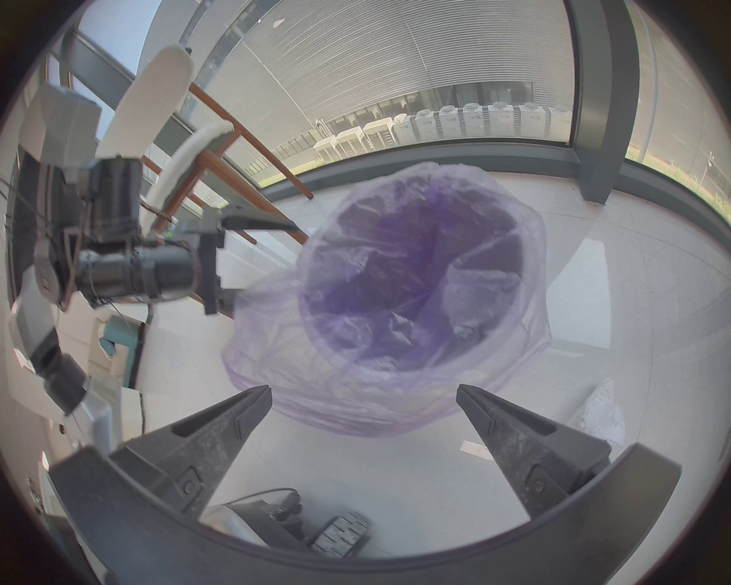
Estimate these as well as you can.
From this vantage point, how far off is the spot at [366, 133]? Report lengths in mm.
540mm
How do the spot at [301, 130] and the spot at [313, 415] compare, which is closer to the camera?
the spot at [313, 415]
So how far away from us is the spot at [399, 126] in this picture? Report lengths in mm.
482mm
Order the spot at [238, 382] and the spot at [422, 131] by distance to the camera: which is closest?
the spot at [422, 131]
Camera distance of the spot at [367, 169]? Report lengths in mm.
581mm
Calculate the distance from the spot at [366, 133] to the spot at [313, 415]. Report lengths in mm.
824mm
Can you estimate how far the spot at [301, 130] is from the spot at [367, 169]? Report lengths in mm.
312mm
